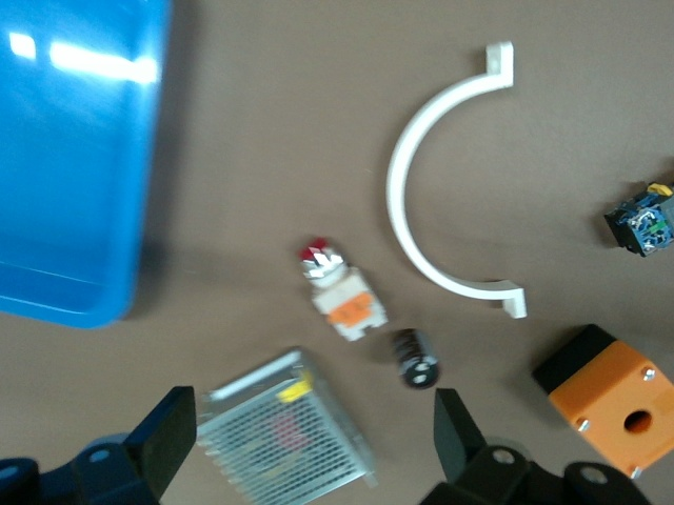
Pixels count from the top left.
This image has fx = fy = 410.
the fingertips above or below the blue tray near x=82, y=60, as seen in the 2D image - below
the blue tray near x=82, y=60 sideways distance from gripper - 165 millimetres to the left
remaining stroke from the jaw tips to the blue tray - 128 millimetres
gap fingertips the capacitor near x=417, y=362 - 147 millimetres
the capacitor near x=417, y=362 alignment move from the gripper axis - 66 millimetres to the right, then 26 millimetres down
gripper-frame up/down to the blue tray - 186 millimetres up
